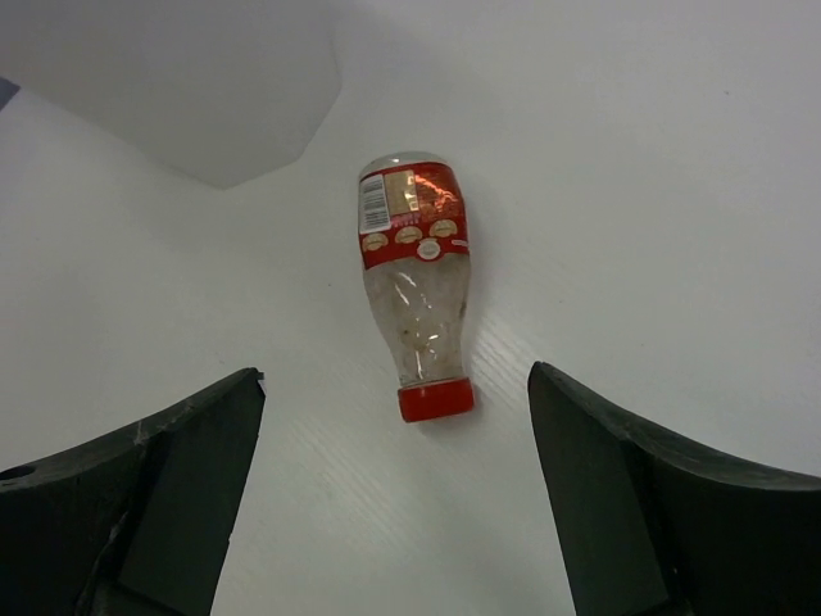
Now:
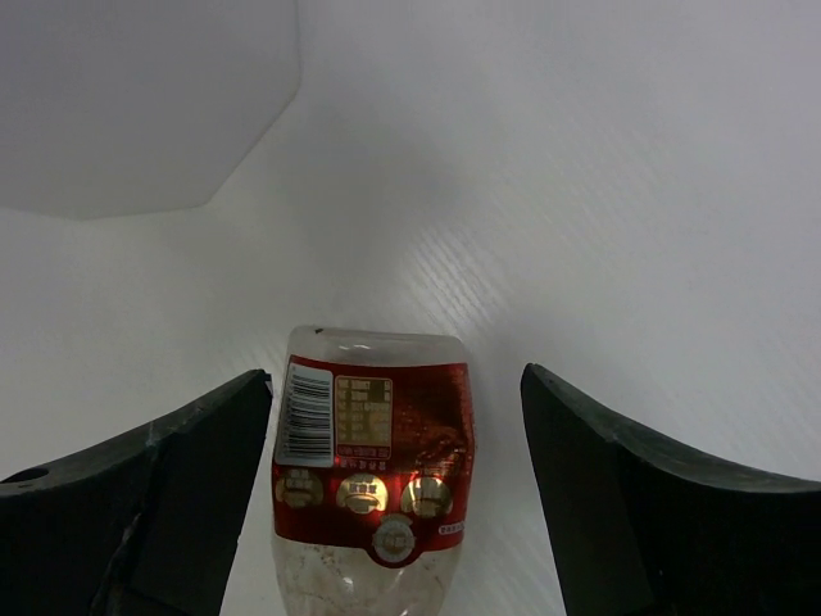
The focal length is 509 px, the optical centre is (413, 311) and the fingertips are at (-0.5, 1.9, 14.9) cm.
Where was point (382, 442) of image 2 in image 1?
[414, 209]
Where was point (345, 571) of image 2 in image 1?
[404, 270]
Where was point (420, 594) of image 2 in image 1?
[448, 276]
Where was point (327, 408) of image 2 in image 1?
[383, 195]
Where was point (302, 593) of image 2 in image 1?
[384, 293]
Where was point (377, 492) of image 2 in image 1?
[416, 232]
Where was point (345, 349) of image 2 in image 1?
[386, 163]
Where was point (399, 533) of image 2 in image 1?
[431, 245]
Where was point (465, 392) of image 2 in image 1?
[453, 178]
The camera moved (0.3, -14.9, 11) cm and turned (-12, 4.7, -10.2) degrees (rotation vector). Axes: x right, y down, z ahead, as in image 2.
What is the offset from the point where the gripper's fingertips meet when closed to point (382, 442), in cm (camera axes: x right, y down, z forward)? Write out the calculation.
Same point in image 1: (414, 209)
Lens distortion: small
Corrected for the turn = (414, 209) rotated by (12, -4.7, 10.2) degrees = (400, 90)
Parallax in y = 90 − 442 = -352 px
Pixels from centre = 90 − 311 = -221 px
Depth = (focal length × move down − pixels from centre × move ahead) / parallax = (509 × (-14.9) − (-221) × 11) / (-352) = (-7584.1 − (-2431)) / (-352) = -5153.1 / (-352) = 14.6 cm
Right of the camera = (x − centre x) × depth / focal length = (382 − 413) × 14.6 / 509 = -0.9 cm
Down from the camera = (y − centre y) × depth / focal length = (442 − 311) × 14.6 / 509 = 3.8 cm
Offset = (right, down, depth) − fingertips = (-0.9, 3.8, 14.6) − (-0.5, 1.9, 14.9) = (-0.4, 1.9, -0.3) cm
Between the fingers? yes
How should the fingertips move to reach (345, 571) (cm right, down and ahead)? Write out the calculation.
Same point in image 1: (404, 270)
Lens distortion: small
Corrected for the turn = (404, 270) rotated by (12, -4.7, 10.2) degrees = (378, 154)
Parallax in y = 154 − 571 = -417 px
Pixels from centre = 154 − 311 = -157 px
Depth = (focal length × move down − pixels from centre × move ahead) / parallax = (509 × (-14.9) − (-157) × 11) / (-417) = (-7584.1 − (-1727)) / (-417) = -5857.1 / (-417) = 14.0 cm
Right of the camera = (x − centre x) × depth / focal length = (345 − 413) × 14.0 / 509 = -1.9 cm
Down from the camera = (y − centre y) × depth / focal length = (571 − 311) × 14.0 / 509 = 7.2 cm
Offset = (right, down, depth) − fingertips = (-1.9, 7.2, 14.0) − (-0.5, 1.9, 14.9) = (-1.4, 5.3, -0.9) cm
Between the fingers? no
